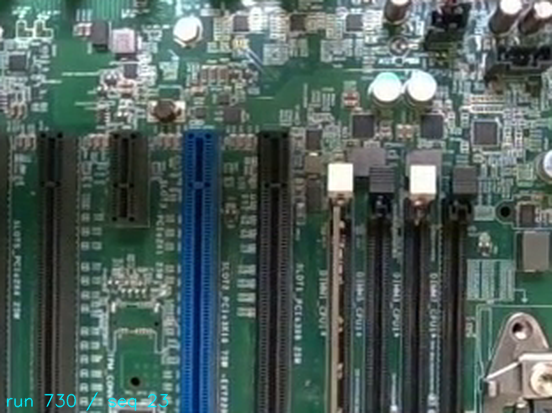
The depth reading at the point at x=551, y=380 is 0.18 meters.
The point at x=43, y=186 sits 0.19 meters from the camera.
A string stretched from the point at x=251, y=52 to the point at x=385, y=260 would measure 0.07 meters.
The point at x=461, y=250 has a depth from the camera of 0.19 meters.
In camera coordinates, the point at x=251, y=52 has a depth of 0.20 meters.
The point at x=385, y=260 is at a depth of 0.19 meters.
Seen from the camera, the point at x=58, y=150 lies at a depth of 0.19 meters.
